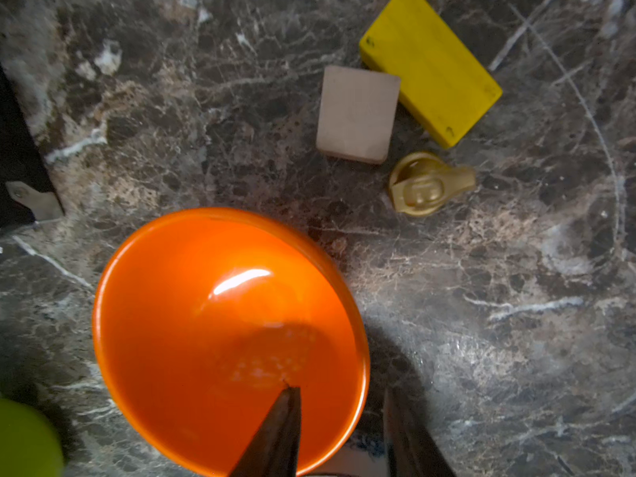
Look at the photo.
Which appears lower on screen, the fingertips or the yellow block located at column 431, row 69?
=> the fingertips
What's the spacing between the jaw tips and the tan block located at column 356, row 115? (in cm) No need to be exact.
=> 10
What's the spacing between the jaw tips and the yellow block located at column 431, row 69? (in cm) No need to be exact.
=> 13
